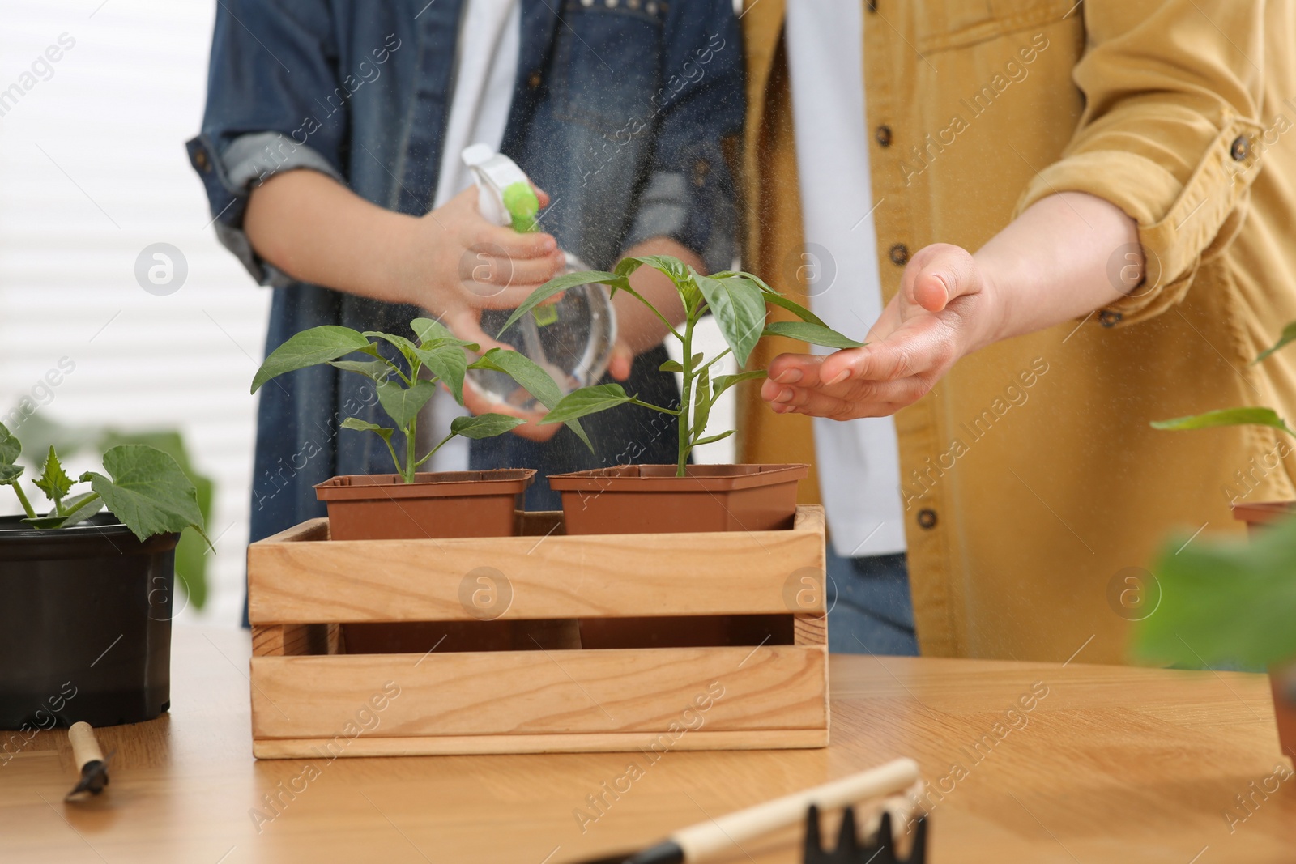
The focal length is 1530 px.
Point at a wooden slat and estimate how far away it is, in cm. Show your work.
Location: (543, 745)
Edge pixels: (252, 749), (827, 738)
Size in the image = √((827 − 252)² + (749 − 738)²) = 575 px
Actual size ≈ 23.9 cm
Depth = focal length × actual size / size in the image = 1530 × 23.9 / 575 = 63.6 cm
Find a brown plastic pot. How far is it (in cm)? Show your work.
Location: (679, 498)
Edge pixels: (563, 500), (796, 495)
Size in the image = √((796 − 563)² + (500 − 495)²) = 233 px
Actual size ≈ 10.0 cm
Depth = focal length × actual size / size in the image = 1530 × 10.0 / 233 = 65.7 cm
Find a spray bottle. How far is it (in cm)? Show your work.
Location: (551, 325)
Edge pixels: (489, 146), (569, 390)
Size in the image = √((569 − 489)² + (390 − 146)²) = 257 px
Actual size ≈ 15.5 cm
Depth = focal length × actual size / size in the image = 1530 × 15.5 / 257 = 92.3 cm
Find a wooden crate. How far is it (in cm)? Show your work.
Location: (543, 678)
Edge pixels: (256, 647), (823, 639)
Size in the image = √((823 − 256)² + (647 − 639)²) = 567 px
Actual size ≈ 23.6 cm
Depth = focal length × actual size / size in the image = 1530 × 23.6 / 567 = 63.7 cm
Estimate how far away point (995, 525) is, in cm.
97.9
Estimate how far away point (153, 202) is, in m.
1.191
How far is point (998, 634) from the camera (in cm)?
98.4
